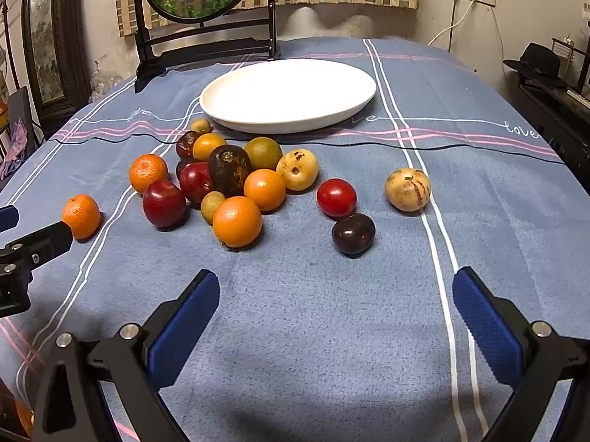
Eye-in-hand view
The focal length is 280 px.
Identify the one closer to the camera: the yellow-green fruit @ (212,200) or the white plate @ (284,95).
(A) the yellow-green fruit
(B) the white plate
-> A
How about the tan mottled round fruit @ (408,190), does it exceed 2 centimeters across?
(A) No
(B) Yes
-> B
